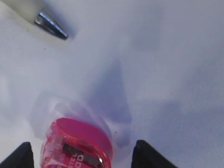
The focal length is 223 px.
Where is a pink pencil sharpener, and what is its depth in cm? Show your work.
Location: (75, 160)
Edge pixels: (42, 148), (111, 161)
Apparent span = sqrt((111 - 42)^2 + (161 - 148)^2) = 70 px
Physical span: about 4.0 cm
Depth = focal length * physical span / apparent span = 223 * 4.0 / 70 = 12.7 cm
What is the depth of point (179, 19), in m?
0.102
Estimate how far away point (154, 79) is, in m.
0.114
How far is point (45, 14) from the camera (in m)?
0.105
